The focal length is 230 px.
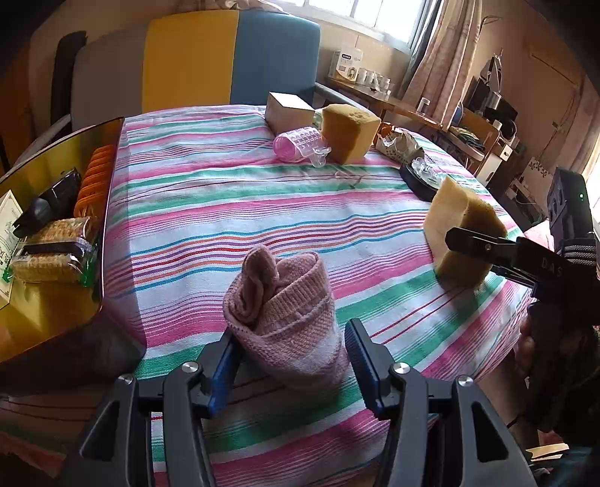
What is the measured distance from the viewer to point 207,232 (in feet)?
0.525

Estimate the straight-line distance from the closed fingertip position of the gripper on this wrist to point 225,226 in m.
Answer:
0.090

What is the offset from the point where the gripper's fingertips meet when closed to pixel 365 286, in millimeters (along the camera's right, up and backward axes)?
(49, 18, -26)

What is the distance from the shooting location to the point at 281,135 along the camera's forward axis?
23.5cm

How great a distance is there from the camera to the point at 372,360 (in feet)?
0.264

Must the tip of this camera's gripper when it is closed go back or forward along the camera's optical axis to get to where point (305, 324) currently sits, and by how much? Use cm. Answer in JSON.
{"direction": "back", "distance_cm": 3.8}

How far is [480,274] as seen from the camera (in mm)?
164

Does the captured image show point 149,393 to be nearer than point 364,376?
Yes

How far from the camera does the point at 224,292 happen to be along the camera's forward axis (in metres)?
0.133

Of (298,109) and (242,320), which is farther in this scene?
(298,109)

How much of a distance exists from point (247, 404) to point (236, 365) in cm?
2.4

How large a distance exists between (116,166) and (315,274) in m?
0.155

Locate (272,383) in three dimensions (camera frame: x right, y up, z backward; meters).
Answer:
(-0.012, -0.062, -0.105)

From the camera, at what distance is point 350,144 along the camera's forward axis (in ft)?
0.829

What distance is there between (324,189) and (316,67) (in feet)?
3.057

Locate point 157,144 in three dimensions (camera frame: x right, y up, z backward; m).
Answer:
(-0.184, 0.157, -0.238)

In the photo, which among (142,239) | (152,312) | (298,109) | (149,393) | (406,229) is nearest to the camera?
(149,393)

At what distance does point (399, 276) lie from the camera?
0.169 metres

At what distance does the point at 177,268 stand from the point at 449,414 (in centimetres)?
16.2

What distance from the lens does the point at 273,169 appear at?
0.779ft

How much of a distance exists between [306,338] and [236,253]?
0.085m

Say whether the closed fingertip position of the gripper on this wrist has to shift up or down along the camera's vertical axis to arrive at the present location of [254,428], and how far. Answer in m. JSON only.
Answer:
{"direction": "down", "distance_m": 0.046}

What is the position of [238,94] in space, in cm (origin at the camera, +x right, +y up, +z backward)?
(-22.8, 67.2, -72.7)

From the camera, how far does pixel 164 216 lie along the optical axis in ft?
0.532

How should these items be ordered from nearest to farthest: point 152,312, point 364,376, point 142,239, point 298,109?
point 364,376, point 152,312, point 142,239, point 298,109

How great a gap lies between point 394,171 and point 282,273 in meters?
0.297

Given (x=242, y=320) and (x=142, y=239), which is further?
(x=142, y=239)
